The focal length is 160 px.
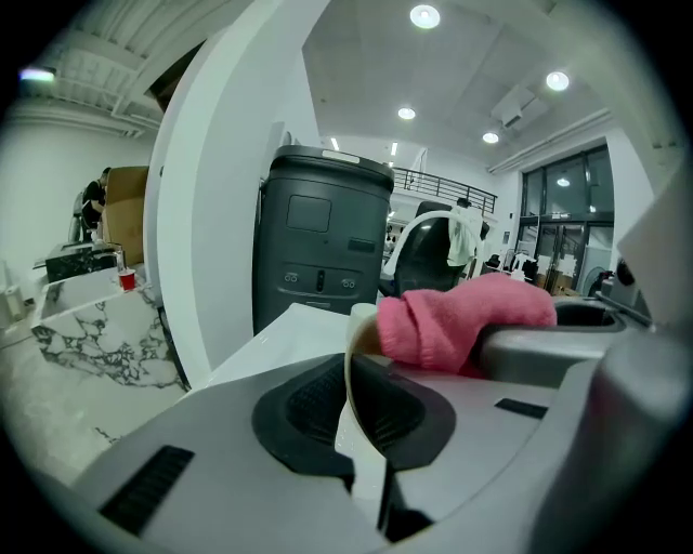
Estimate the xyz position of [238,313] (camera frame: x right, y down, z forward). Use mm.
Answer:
(-389, 136, 525)

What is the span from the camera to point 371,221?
25.06 inches

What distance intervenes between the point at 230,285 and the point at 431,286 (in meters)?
1.029

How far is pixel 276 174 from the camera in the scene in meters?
0.543

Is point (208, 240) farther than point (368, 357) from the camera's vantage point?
Yes

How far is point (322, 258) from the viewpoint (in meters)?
0.625

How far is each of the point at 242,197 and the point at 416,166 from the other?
22.371 feet

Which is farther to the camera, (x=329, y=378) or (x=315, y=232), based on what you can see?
(x=315, y=232)

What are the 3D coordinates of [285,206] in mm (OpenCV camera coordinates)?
(-225, -259, 560)

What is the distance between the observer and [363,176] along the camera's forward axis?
0.567 meters

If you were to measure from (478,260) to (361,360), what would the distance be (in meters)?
0.386

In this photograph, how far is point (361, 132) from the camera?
14.378ft

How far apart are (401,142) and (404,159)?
2.292ft

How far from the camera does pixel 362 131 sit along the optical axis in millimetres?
4340

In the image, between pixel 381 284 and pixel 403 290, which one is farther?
pixel 381 284

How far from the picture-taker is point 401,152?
4.924 metres

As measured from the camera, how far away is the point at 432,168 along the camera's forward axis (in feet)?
16.426
